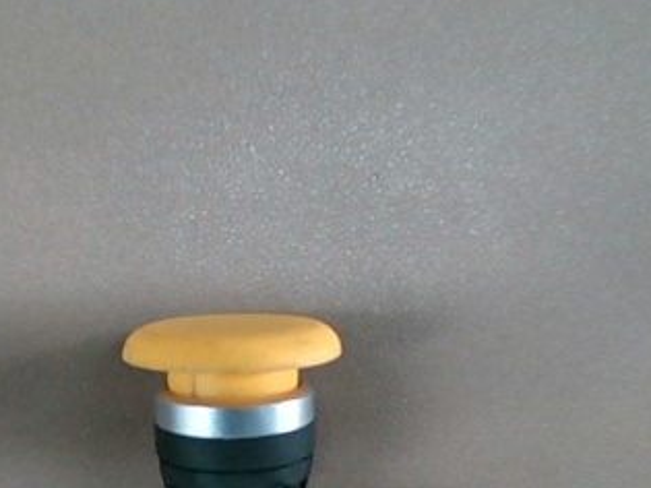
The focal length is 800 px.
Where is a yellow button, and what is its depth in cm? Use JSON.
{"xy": [222, 358], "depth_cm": 13.8}
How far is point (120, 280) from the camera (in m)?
0.16
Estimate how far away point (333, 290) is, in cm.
16.1
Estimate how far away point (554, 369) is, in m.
0.16
